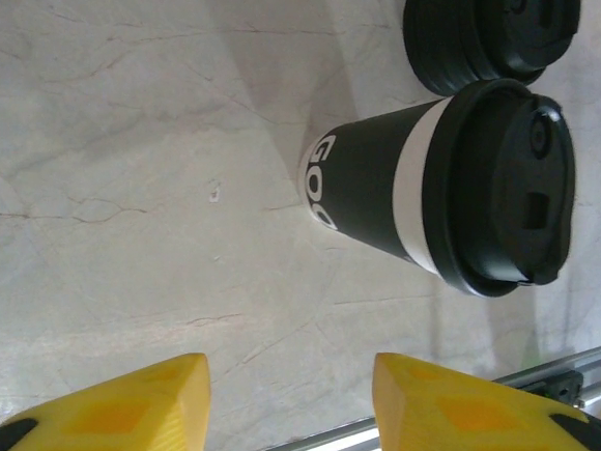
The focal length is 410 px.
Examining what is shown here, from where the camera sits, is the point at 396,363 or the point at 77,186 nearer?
the point at 396,363

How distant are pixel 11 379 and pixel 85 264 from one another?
60 millimetres

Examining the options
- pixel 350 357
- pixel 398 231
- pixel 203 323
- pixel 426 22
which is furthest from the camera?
pixel 350 357

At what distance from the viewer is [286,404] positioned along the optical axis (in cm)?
26.6

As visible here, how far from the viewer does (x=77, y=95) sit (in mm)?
179

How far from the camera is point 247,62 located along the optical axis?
0.22m

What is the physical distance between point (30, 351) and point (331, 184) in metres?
0.17

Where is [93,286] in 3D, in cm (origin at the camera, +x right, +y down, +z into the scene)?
(-10.0, 3.0, 19.4)

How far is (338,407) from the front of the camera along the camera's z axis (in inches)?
11.45

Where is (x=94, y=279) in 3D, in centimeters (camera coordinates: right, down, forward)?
(-10.0, 2.6, 19.4)

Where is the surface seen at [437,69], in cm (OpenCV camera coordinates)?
(9.1, -10.3, 26.9)

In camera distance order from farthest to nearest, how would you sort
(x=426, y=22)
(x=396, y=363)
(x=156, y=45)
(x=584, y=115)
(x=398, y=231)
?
(x=584, y=115), (x=426, y=22), (x=156, y=45), (x=398, y=231), (x=396, y=363)

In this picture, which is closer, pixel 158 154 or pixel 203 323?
pixel 158 154

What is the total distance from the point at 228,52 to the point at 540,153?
0.16 meters

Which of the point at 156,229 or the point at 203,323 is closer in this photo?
the point at 156,229

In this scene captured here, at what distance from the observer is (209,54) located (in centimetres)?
20.8

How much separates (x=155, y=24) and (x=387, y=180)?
13.4cm

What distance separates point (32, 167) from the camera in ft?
0.57

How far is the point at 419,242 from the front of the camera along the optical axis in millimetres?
156

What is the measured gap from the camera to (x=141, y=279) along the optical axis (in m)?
0.20

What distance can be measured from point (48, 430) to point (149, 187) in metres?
0.15

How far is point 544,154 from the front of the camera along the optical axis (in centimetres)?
16.1

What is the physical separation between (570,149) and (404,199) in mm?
77
